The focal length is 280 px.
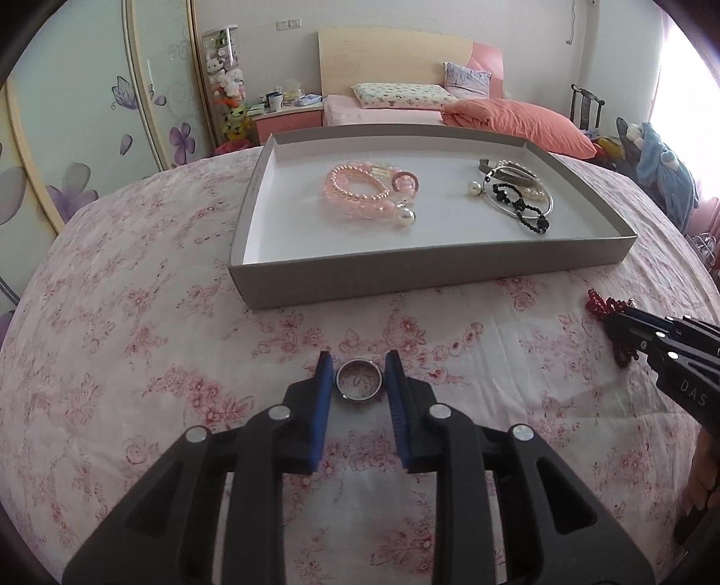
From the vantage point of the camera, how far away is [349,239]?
0.601ft

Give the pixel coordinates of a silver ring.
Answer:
[358, 380]

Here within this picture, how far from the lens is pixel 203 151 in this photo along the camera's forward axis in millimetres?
1546

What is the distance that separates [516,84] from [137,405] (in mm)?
2934

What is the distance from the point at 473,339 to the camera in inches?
5.33

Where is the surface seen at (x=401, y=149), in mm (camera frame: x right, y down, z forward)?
(47, -160, 276)

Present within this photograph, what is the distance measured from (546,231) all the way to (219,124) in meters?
2.19

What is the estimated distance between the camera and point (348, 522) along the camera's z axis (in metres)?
0.08

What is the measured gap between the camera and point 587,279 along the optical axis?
6.39 inches

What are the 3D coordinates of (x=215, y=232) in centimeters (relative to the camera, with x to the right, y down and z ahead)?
(-11.4, -4.9, 19.6)

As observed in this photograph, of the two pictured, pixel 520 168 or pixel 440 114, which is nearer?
pixel 520 168

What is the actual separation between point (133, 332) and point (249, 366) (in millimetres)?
95

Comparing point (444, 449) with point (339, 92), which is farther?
point (339, 92)

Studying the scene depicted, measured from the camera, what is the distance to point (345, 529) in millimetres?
80

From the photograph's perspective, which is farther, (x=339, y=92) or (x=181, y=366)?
(x=339, y=92)

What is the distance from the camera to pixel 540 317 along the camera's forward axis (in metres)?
0.14

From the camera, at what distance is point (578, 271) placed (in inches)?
6.60

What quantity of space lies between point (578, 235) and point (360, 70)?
201.6 cm
